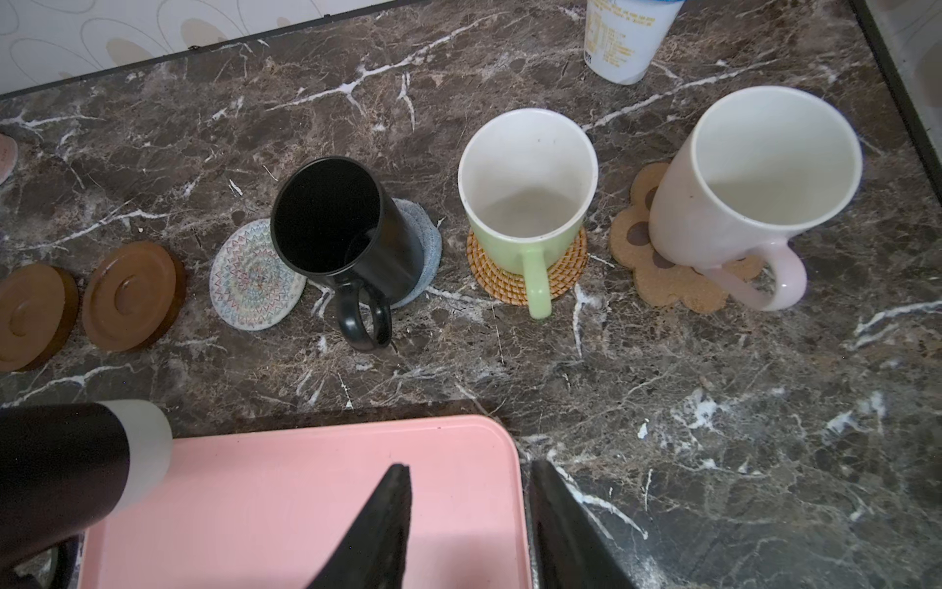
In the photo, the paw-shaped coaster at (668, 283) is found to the right of the gripper.
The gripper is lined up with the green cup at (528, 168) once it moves 1.6 inches right and 2.2 inches up.
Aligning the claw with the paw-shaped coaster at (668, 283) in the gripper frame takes 6.4 inches right and 1.1 inches down.
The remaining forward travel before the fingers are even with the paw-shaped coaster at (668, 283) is 7.3 inches.
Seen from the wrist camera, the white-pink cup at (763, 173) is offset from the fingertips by 7.6 inches right.
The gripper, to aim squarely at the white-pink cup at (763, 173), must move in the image up.
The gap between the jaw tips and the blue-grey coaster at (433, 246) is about 9.2 inches.
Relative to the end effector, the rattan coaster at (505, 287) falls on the right.
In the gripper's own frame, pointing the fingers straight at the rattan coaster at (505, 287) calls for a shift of 1.2 inches right and 1.5 inches down.
